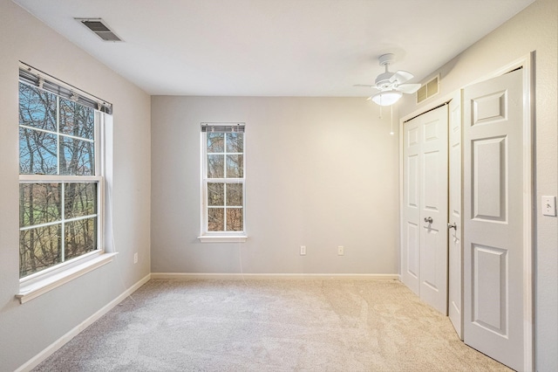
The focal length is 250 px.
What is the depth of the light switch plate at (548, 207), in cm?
161.9
